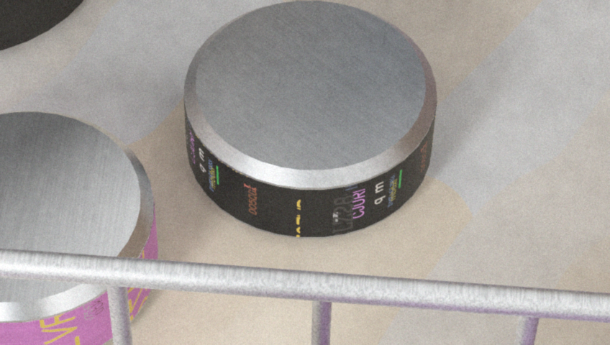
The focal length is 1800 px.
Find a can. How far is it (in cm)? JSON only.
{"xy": [309, 118], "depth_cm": 58.9}
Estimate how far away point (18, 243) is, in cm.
55.5
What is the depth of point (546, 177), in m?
0.620
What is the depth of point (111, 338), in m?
0.569
